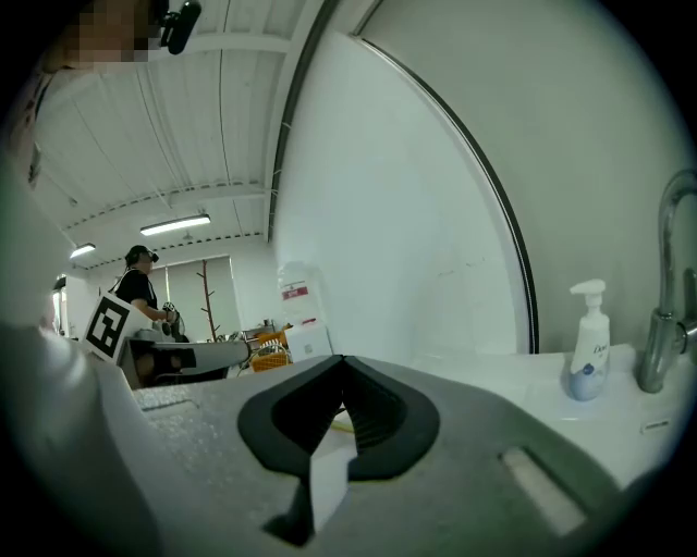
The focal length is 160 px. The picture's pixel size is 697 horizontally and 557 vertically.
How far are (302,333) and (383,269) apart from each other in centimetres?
79.2

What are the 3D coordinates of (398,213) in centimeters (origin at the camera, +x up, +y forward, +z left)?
(18.2, 44.0, -14.3)

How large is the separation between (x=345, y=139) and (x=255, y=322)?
3.834 metres

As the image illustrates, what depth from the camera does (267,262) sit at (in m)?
3.661

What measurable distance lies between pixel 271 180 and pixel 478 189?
7.637 ft

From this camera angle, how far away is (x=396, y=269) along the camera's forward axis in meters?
0.485

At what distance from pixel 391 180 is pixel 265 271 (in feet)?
12.434

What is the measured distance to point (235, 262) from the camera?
3.388 meters

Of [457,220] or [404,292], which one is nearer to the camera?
[457,220]

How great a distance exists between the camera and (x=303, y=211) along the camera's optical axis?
119.5 centimetres

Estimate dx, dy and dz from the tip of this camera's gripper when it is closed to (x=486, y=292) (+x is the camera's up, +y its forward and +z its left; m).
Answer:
(0.024, 0.164, -0.283)

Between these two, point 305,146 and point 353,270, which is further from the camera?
point 305,146

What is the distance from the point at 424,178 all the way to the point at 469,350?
0.421 metres

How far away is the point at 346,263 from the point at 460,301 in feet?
1.682

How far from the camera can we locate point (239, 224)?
2940 mm

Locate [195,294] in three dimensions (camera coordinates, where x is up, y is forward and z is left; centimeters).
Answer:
(-38.0, 296.1, 347.1)

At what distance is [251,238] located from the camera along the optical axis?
3573mm

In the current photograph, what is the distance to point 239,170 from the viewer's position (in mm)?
1693

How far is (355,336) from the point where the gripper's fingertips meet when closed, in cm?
73.8

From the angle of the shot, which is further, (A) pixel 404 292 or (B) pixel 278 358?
(B) pixel 278 358

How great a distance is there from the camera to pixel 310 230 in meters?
1.113

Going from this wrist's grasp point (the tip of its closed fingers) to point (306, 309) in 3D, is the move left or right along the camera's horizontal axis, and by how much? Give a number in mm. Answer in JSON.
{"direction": "left", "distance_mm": 288}

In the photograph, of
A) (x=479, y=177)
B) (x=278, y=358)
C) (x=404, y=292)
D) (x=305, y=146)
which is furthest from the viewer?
(x=278, y=358)

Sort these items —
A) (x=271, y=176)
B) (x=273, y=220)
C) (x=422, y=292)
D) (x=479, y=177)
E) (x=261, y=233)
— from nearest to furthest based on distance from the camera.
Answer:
(x=479, y=177)
(x=422, y=292)
(x=271, y=176)
(x=273, y=220)
(x=261, y=233)

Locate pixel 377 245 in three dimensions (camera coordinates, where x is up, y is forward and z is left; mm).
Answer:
(109, 544, -100)

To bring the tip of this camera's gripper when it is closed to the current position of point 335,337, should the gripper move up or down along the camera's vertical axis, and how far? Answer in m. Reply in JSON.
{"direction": "down", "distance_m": 0.342}

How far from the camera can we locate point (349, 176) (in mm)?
607
